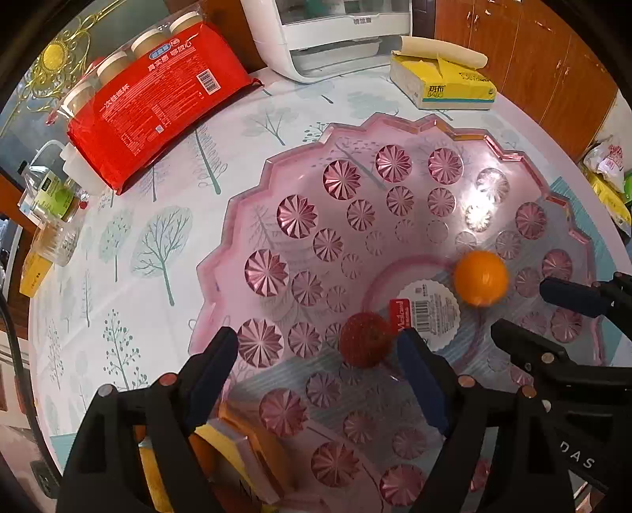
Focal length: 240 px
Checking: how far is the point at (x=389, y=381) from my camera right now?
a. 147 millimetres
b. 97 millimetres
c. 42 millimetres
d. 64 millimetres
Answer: a
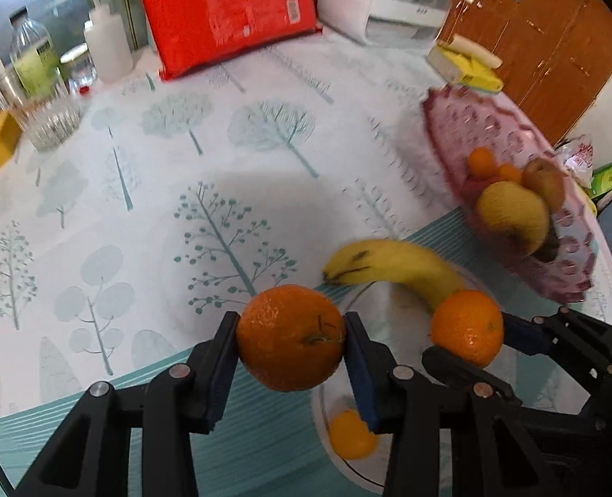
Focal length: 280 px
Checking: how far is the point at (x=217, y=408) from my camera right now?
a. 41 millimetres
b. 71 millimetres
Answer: b
